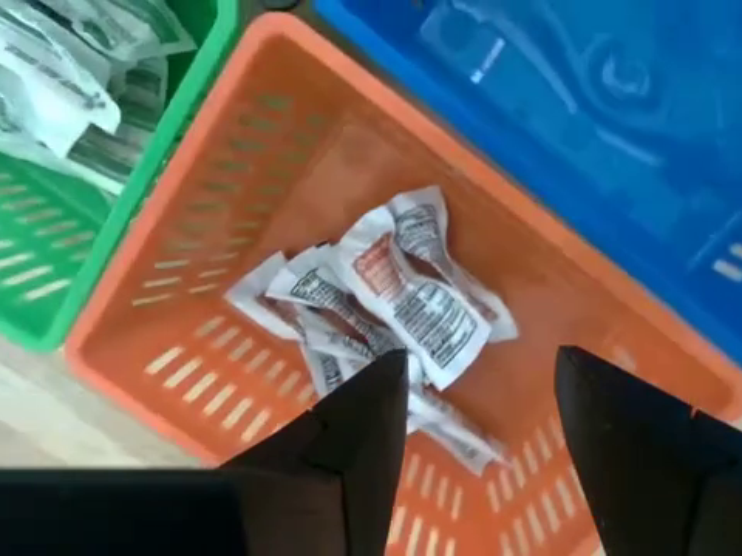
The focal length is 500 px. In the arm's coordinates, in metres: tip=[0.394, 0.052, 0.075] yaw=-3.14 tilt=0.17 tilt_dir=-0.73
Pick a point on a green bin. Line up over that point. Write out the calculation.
Green bin: at (44, 77)
Spot straight below the gripper: (484, 290)
Offset right in the picture ≈ -0.120 m
Offset up in the picture ≈ 0.064 m
Picture right, in the arm's axes = (cos(yaw), sin(yaw)) = (cos(-3.14), sin(-3.14)) = (-1.000, -0.002)
Picture up, in the arm's axes = (-sin(yaw), cos(yaw)) = (0.002, -1.000)
Move = offset right × picture right + offset up × picture up = -0.120 × (-1.000, -0.002) + 0.064 × (0.002, -1.000) = (0.120, -0.064) m
Target = tip + move = (0.394, 0.052) + (0.120, -0.064) = (0.514, -0.012) m
Length of the move = √(0.120² + (-0.064)²) = 0.136 m
Lined up before the move (within 0.02 m)? 0.136 ≥ 0.02, so no
